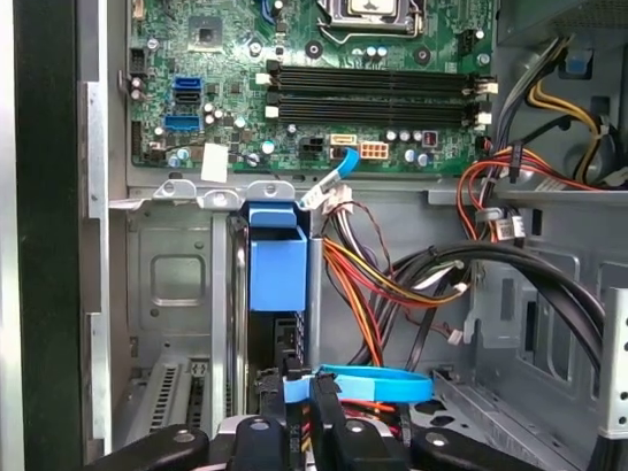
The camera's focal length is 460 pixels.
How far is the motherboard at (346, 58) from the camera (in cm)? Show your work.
True size ~ 24.6 cm
Edges: (129, 58), (490, 58)
Size in pixels = 490 - 129 = 361 px
Depth = focal length * true size / size in pixels = 460 * 24.6 / 361 = 31.3 cm
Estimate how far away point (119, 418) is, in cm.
24.2
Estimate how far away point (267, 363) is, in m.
0.17
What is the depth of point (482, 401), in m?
0.31
